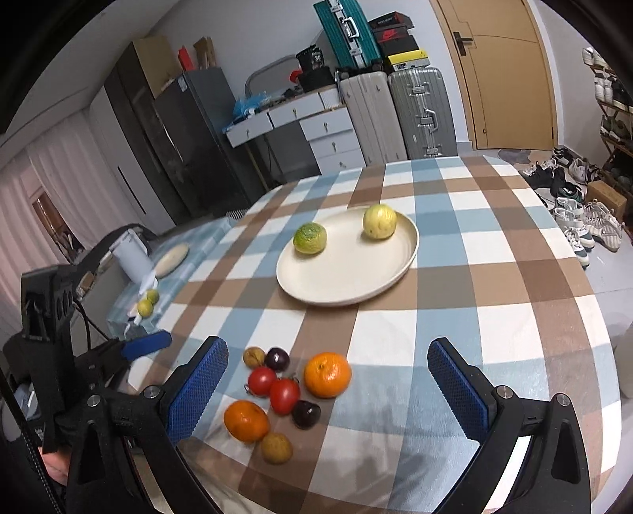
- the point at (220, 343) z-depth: 0.099 m.
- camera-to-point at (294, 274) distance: 0.359 m.
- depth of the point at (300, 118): 1.589 m.
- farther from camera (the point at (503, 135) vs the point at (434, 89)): The point at (503, 135).
